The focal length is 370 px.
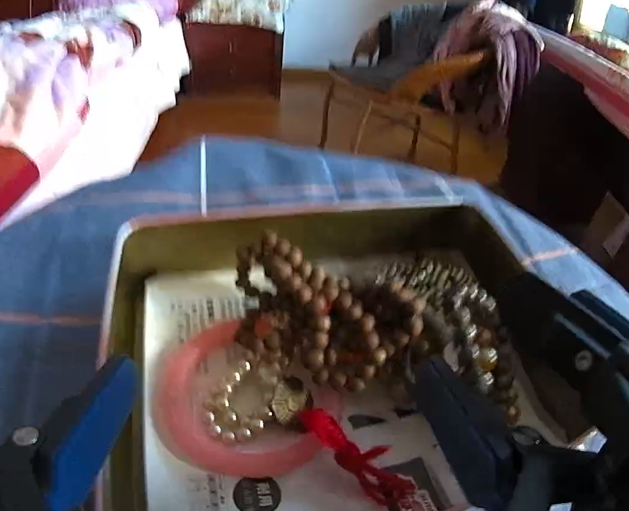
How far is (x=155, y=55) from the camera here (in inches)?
46.89

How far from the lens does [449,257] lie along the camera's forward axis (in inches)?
8.99

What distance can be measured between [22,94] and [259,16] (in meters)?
1.414

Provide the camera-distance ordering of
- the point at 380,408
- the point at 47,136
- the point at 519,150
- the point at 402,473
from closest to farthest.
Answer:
1. the point at 402,473
2. the point at 380,408
3. the point at 47,136
4. the point at 519,150

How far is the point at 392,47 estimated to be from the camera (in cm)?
121.6

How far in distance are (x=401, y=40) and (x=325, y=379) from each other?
1.369 meters

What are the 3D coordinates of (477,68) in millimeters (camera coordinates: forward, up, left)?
(849, 502, -455)

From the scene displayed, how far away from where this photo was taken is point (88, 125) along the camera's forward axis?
0.673 m

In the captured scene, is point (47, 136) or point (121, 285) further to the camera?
point (47, 136)

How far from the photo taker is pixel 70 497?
55 mm

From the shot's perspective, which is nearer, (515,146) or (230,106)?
(515,146)

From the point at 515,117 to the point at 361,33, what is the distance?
1455 millimetres

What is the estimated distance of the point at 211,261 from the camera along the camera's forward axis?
7.60 inches

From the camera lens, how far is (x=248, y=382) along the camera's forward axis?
0.488ft

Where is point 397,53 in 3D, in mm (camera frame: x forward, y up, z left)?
(1207, 744, -325)

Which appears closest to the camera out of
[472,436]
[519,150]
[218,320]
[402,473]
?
[472,436]

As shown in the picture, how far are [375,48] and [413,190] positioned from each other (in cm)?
122.2

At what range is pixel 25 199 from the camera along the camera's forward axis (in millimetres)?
450

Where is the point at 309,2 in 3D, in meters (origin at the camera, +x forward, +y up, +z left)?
(1.826, 1.493, -0.010)

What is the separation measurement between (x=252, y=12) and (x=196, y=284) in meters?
1.830

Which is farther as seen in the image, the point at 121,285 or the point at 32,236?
the point at 32,236

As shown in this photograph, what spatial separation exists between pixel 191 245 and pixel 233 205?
6.6 centimetres

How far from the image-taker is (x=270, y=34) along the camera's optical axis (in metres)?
1.629
